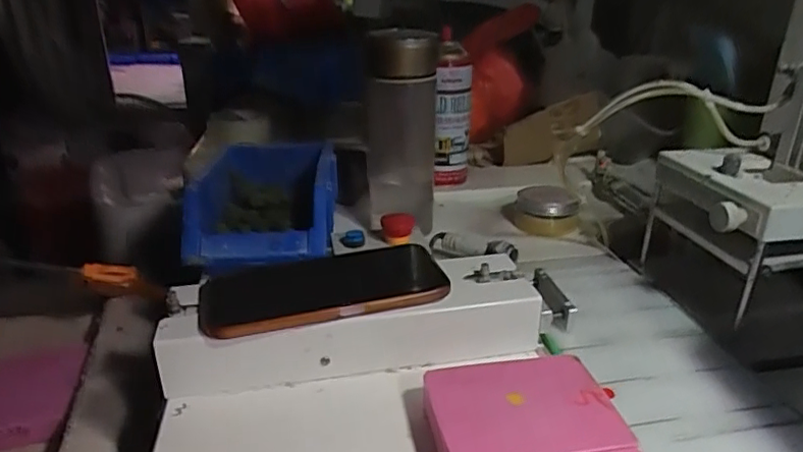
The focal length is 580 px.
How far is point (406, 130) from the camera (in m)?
0.523
